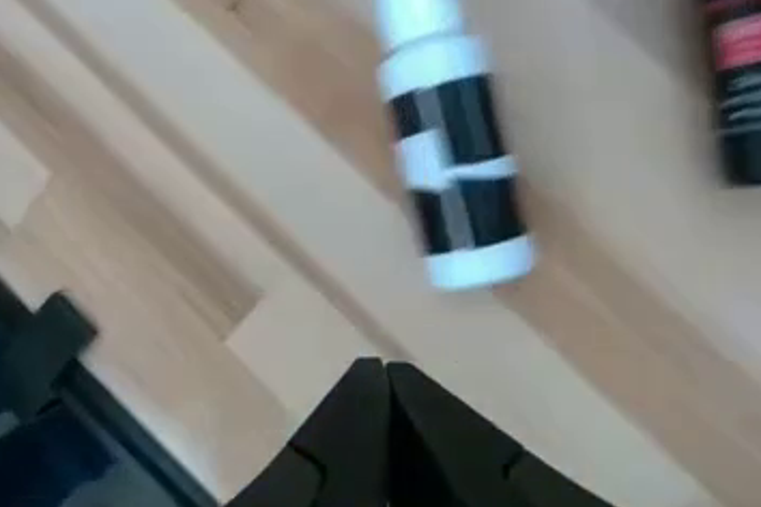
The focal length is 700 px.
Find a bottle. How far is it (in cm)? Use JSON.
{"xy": [456, 166], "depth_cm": 20.5}
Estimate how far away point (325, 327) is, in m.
0.26
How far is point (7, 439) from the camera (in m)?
1.13
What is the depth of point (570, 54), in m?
0.22
